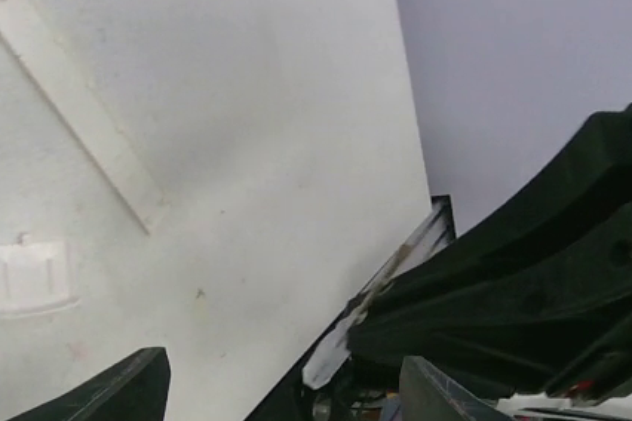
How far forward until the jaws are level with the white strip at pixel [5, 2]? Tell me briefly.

Roughly 199 millimetres ahead of the tips.

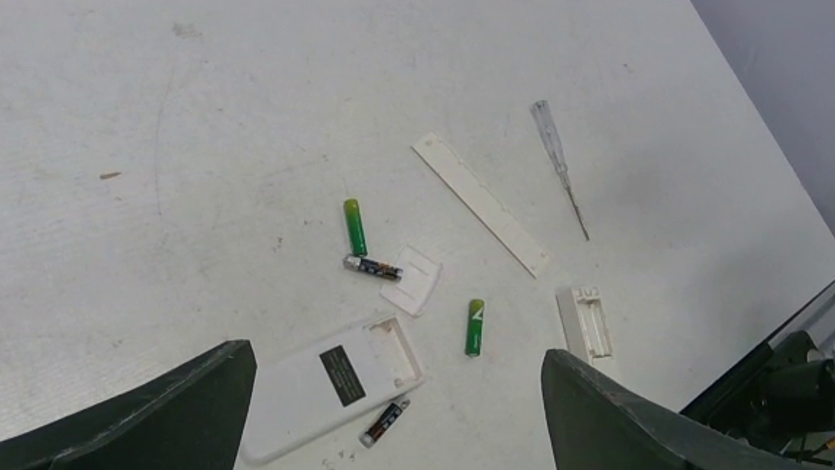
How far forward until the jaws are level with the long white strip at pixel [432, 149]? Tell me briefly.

Roughly 309 millimetres ahead of the tips.

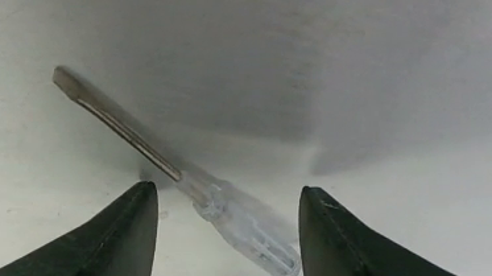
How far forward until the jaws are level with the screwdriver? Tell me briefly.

Roughly 6 millimetres ahead of the tips.

